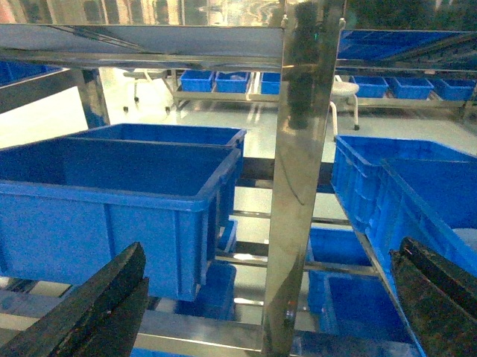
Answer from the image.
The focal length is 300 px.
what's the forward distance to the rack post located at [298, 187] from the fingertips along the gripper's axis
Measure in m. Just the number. 0.150
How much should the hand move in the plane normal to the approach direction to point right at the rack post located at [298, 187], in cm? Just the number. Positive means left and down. (-3.9, 6.4)
